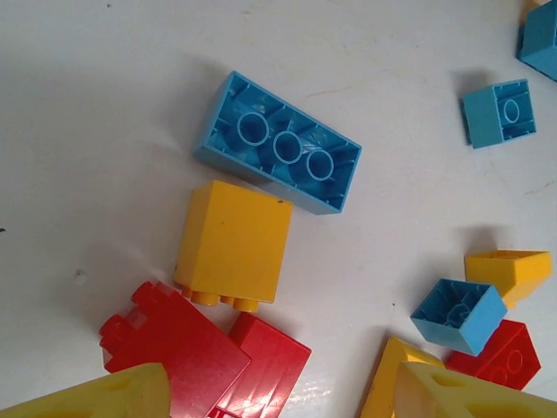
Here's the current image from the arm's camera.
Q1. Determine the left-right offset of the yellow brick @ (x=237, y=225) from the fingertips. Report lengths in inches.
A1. Left by 0.6 in

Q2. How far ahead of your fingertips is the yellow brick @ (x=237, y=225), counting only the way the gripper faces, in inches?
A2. 2.2 in

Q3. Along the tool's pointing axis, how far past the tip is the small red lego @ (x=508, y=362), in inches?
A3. 3.8 in

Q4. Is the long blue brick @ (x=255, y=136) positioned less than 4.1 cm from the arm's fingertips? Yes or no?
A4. No

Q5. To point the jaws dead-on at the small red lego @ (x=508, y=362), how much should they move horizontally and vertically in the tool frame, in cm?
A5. Right by 12.8 cm, then down by 8.4 cm

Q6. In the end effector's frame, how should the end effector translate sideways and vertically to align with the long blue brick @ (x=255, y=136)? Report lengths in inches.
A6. Left by 0.4 in, then up by 1.6 in

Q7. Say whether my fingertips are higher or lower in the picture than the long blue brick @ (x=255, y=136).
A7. Lower

